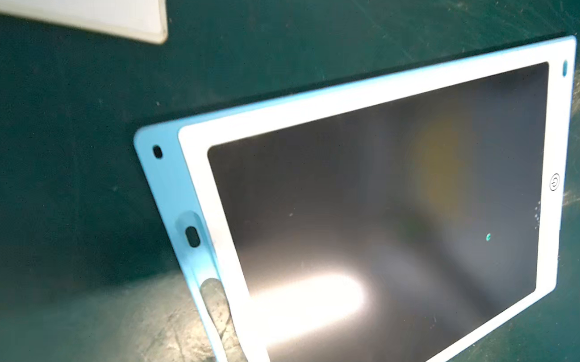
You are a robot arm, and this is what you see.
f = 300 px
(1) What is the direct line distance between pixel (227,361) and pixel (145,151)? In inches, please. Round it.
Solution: 4 inches
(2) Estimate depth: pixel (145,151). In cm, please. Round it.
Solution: 12 centimetres
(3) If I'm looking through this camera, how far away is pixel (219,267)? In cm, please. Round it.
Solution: 14 centimetres
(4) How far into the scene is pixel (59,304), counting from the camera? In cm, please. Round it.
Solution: 12 centimetres
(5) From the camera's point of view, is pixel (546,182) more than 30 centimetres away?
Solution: No
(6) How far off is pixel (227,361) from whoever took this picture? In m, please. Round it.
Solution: 0.14 metres
